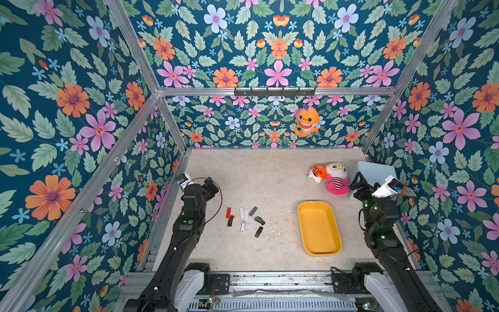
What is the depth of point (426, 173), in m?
0.812
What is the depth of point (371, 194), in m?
0.668
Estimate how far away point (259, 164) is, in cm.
115.2
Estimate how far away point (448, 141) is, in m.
0.709
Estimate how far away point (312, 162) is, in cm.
117.2
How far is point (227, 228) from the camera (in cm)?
90.3
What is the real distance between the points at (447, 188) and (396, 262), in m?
0.434
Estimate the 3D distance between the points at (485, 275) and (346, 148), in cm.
81.6
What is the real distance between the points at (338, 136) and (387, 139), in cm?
26.0
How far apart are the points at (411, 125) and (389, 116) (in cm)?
16.5
